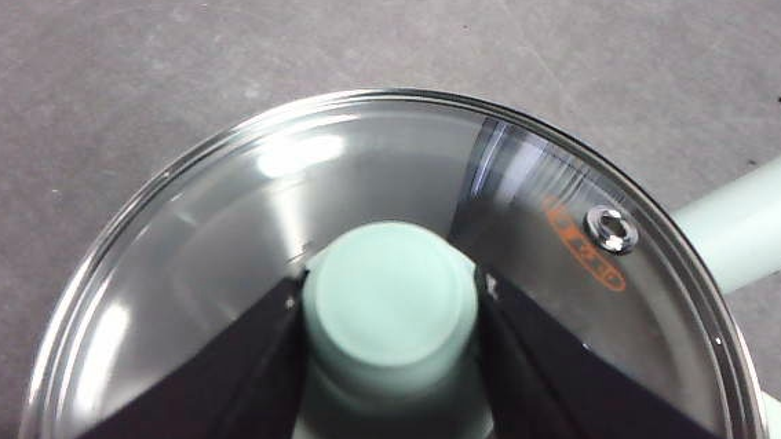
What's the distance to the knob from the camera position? The depth of the knob is 4 inches.
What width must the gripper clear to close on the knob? The span of the knob from edge to edge is 1 inch.
